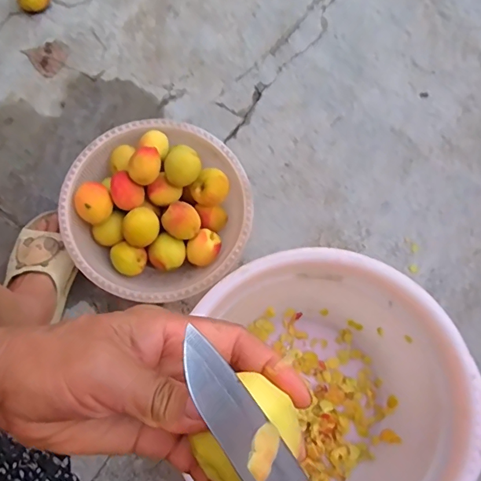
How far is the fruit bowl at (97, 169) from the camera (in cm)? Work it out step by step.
Edges: (57, 211), (253, 211)
Physical size ≈ 29.8 cm
Size in the image = 253 − 57 = 196 px
Focal length ≈ 450 px
Distance from the camera = focal length × physical size ÷ size in the image = 450 × 29.8 ÷ 196 = 68.4 cm
